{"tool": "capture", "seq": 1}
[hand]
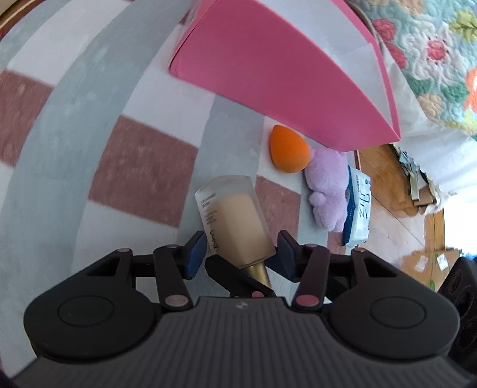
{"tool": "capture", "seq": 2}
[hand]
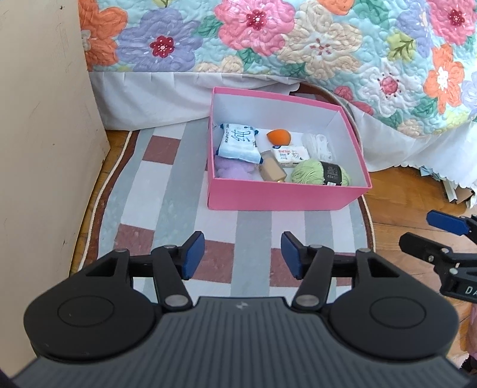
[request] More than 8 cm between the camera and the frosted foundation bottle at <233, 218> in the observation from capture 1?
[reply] yes
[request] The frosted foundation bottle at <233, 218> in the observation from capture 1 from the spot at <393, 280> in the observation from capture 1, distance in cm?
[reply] ~10.5 cm
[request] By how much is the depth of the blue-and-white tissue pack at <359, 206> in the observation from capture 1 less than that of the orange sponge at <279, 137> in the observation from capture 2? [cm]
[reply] 16.2 cm
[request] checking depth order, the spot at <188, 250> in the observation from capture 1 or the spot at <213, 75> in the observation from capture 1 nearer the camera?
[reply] the spot at <188, 250> in the observation from capture 1
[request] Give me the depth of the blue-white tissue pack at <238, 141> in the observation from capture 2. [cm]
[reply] ~42.1 cm
